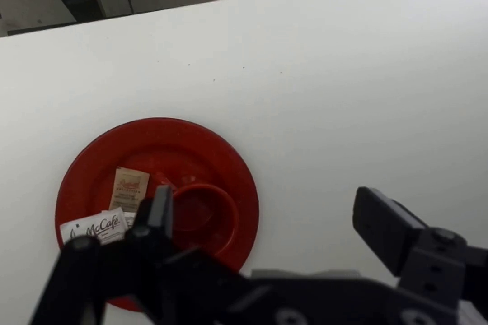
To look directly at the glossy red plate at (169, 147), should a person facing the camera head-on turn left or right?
Right.
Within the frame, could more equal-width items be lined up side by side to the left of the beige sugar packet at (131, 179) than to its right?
No.
